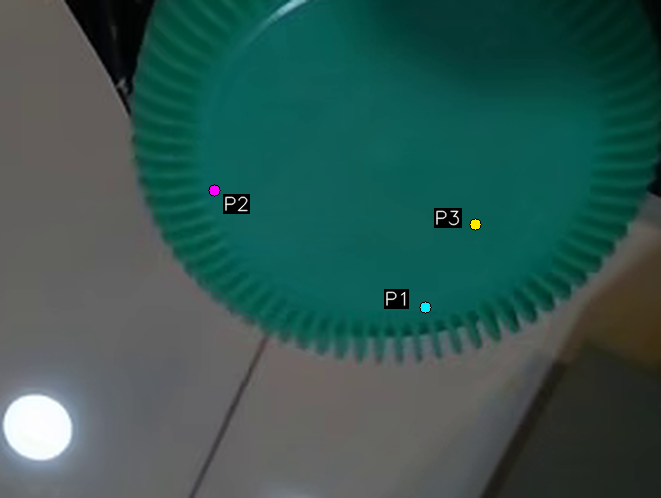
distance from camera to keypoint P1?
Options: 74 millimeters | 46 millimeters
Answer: 74 millimeters
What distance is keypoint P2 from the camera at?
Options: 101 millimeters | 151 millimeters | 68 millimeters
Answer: 68 millimeters
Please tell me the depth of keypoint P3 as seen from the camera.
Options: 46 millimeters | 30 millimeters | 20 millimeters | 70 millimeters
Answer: 70 millimeters
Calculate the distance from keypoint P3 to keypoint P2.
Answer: 19 millimeters
